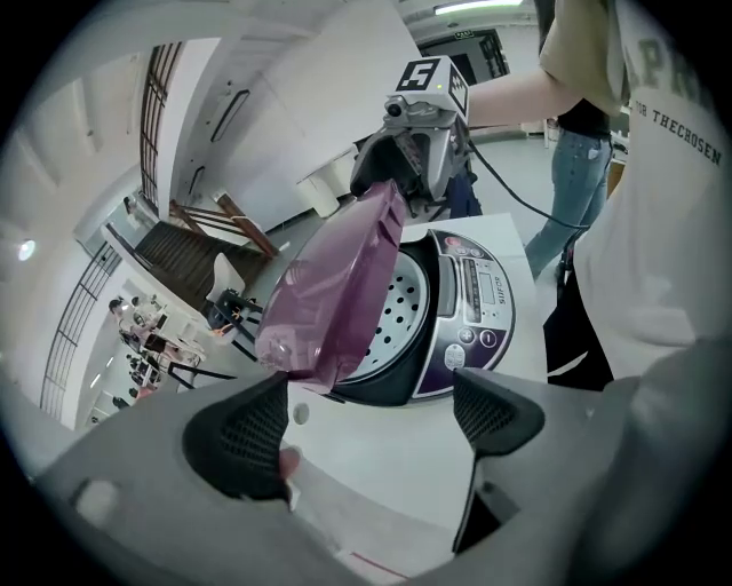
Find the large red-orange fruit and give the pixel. I can't spot any large red-orange fruit.
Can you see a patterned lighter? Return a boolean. False
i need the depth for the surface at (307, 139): 2.1 m.
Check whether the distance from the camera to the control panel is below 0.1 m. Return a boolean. False
